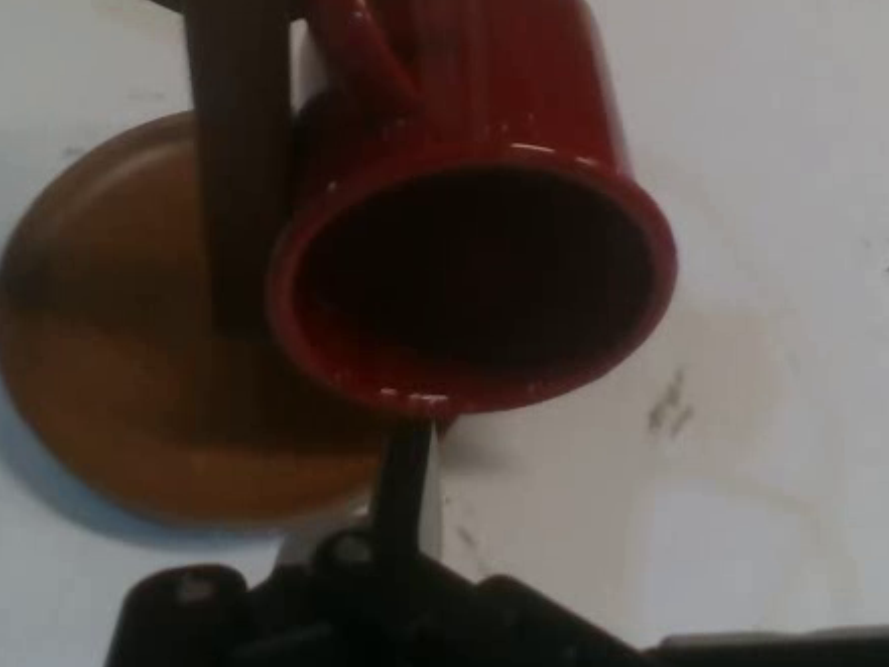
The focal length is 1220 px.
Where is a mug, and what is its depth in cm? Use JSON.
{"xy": [474, 256], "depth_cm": 36.3}
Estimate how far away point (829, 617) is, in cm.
34.9
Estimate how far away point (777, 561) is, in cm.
35.7
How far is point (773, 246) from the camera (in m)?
0.424
